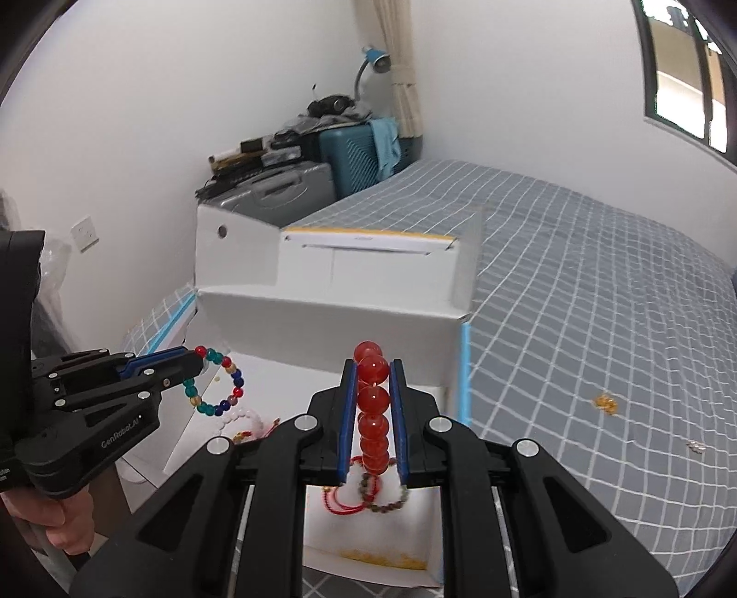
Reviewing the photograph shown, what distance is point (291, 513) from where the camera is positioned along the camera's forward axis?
0.042 m

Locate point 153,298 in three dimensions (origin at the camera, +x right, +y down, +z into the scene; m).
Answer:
(-0.805, -0.002, 0.792)

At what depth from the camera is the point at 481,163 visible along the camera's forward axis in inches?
42.05

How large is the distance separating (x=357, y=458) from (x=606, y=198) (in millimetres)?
1168

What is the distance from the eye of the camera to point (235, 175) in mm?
786

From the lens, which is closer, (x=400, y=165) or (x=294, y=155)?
(x=294, y=155)

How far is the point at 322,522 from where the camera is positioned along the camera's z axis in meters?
0.214

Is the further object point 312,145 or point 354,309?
point 312,145

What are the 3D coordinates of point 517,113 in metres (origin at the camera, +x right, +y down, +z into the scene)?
(0.557, -0.726, 0.834)

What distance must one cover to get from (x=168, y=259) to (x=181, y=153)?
0.371 m

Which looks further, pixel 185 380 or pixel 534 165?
pixel 534 165

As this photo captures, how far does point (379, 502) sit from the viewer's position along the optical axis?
0.230 meters

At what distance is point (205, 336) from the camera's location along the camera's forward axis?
1.126ft

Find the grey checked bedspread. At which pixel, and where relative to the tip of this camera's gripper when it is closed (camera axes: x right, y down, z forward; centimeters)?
(606, 404), offset (31.8, 10.9, 14.6)

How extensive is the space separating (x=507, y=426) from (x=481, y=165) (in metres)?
1.078

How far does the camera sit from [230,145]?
0.812m

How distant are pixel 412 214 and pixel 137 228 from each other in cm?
89.9

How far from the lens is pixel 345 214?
0.846 meters
